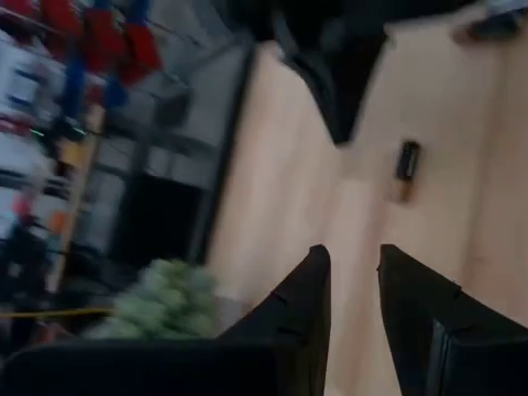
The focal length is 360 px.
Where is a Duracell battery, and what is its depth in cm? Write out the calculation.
Position in the image: (406, 168)
Edge pixels: (399, 201), (412, 141)
Apparent size = sqrt((412 - 399)^2 + (201 - 141)^2) = 61 px
True size: about 4.9 cm
Depth = focal length * true size / apparent size = 360 * 4.9 / 61 = 28.9 cm
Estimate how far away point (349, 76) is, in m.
0.232
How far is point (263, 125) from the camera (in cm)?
48.7
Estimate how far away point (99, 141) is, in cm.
235.3
